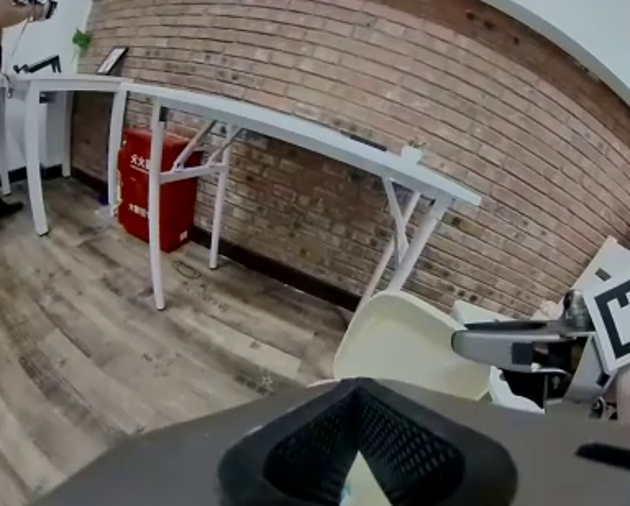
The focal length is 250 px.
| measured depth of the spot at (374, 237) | 1026 mm |
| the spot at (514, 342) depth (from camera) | 158 mm |
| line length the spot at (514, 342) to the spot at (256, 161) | 1092 mm |
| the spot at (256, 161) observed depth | 1046 mm |
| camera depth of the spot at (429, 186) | 434 mm |
